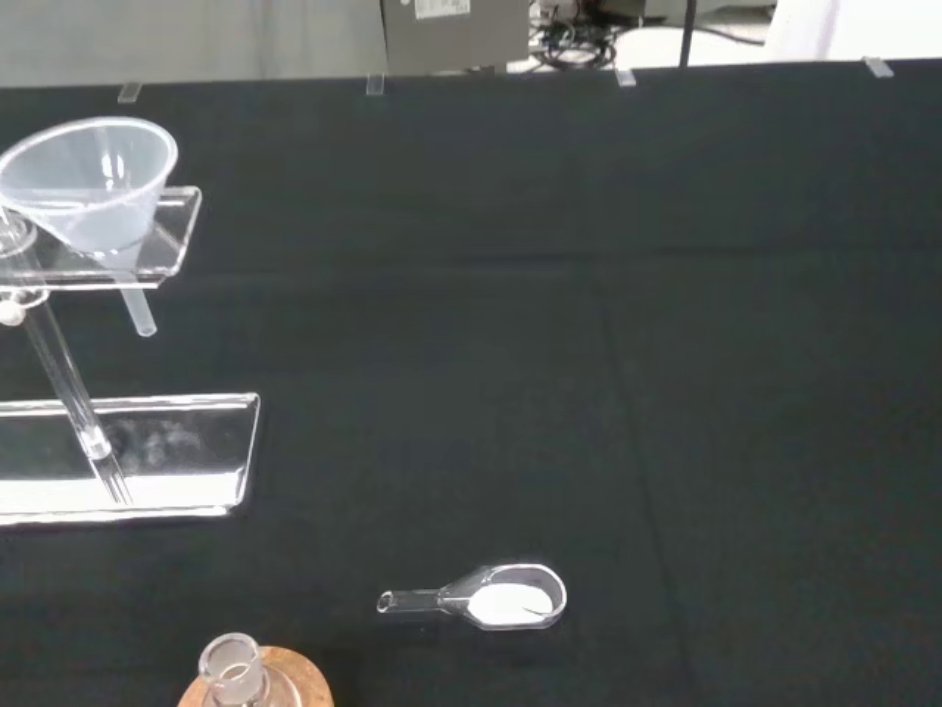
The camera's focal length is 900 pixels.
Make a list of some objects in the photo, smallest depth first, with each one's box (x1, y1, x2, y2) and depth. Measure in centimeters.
1. clear glass flask: [199, 633, 303, 707], 40.8 cm
2. clear plastic funnel: [0, 118, 178, 336], 48.6 cm
3. white powder: [468, 583, 553, 626], 51.8 cm
4. clear glass scoop: [377, 564, 567, 630], 52.2 cm
5. clear acrylic funnel stand: [0, 187, 259, 526], 60.1 cm
6. gray box: [0, 0, 387, 85], 150.3 cm
7. gray box: [381, 0, 528, 75], 172.2 cm

